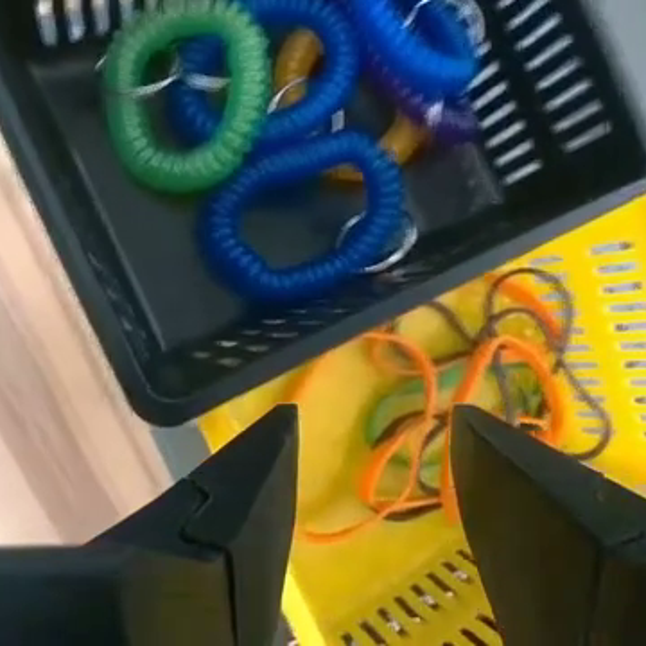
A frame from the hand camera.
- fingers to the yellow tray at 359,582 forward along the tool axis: 5.9 centimetres.
